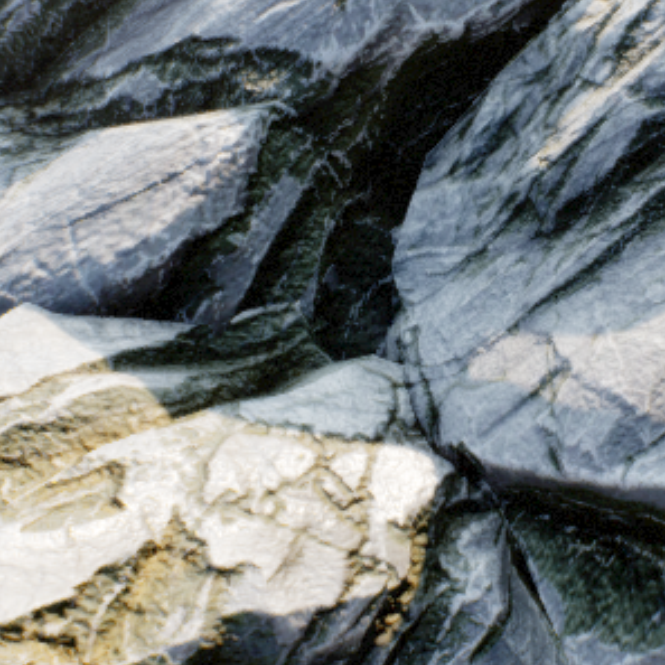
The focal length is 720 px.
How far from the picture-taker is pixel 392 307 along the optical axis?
7.48 m

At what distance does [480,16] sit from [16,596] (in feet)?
18.5

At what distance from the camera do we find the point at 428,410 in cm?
542

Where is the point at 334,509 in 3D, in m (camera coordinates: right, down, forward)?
(0.06, 1.07, 4.80)

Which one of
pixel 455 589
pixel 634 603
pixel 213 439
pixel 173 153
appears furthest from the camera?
pixel 173 153

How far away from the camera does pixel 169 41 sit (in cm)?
800

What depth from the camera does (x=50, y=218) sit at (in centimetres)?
660

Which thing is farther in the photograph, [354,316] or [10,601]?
[354,316]

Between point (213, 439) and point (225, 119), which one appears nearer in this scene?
point (213, 439)

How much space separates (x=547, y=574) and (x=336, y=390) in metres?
2.05

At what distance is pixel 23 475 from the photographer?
195 inches

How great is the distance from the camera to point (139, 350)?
19.1 feet

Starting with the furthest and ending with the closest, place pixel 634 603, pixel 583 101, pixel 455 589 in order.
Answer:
1. pixel 583 101
2. pixel 455 589
3. pixel 634 603

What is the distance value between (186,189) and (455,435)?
2856mm

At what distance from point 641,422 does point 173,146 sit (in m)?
4.50

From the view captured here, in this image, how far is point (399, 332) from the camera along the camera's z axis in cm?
635

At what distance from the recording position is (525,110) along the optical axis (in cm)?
633

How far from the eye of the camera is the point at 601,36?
568cm

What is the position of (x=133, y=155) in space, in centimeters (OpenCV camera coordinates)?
(-173, -162, 664)

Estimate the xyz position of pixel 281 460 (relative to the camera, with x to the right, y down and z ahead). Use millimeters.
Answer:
(-292, 801, 5095)

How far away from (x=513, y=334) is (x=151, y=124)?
431 centimetres

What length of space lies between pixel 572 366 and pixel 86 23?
8488 millimetres

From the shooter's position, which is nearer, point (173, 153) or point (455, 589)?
point (455, 589)
